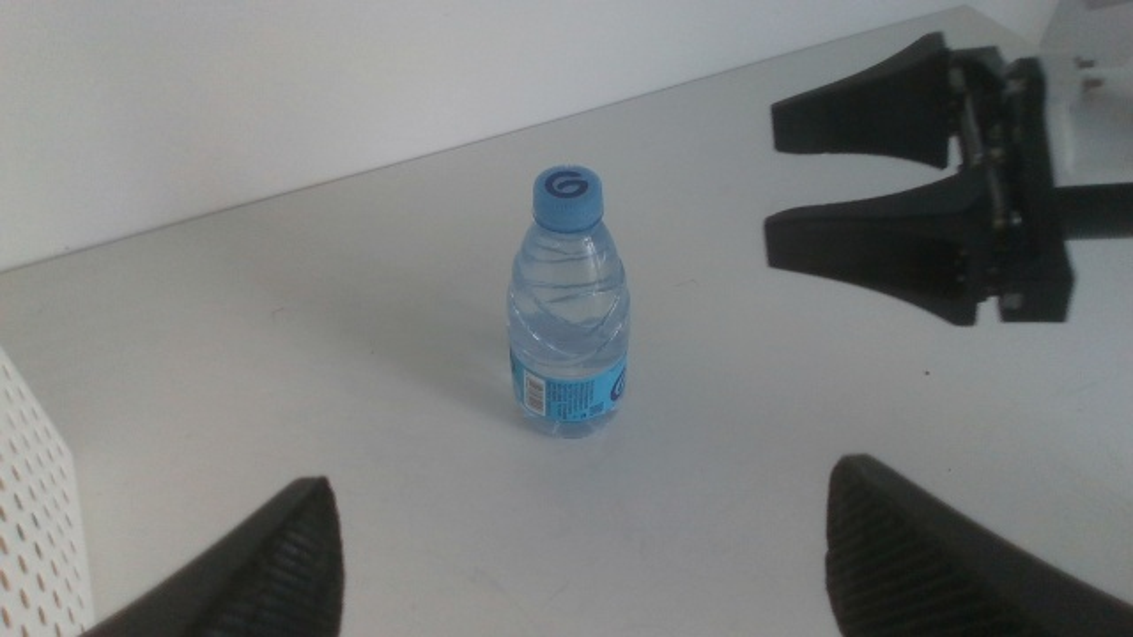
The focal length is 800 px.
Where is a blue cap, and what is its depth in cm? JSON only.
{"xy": [569, 184], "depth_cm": 35.9}
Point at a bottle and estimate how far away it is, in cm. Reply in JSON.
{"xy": [569, 292], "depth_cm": 38.2}
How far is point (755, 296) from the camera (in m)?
0.54
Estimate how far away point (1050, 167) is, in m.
0.25
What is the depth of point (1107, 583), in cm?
40.4
